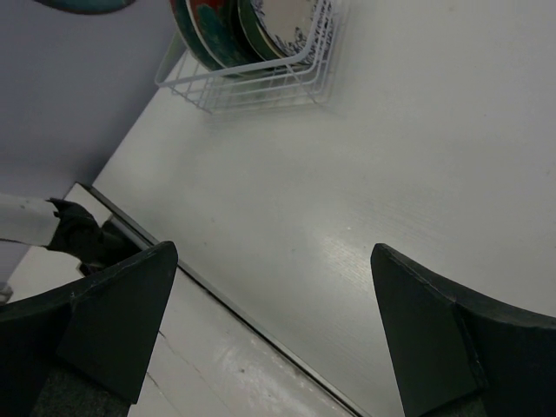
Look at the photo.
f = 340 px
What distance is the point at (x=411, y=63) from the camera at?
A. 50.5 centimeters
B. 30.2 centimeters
A.
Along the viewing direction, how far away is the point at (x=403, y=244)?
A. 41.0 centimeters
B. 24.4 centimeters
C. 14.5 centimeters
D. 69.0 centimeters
A.
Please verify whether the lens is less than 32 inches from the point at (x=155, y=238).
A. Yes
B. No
A.
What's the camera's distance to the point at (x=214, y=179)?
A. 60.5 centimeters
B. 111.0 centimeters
A.
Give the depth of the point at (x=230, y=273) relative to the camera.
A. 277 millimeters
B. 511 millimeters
B.
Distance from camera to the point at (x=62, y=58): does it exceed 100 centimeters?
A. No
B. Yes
A.
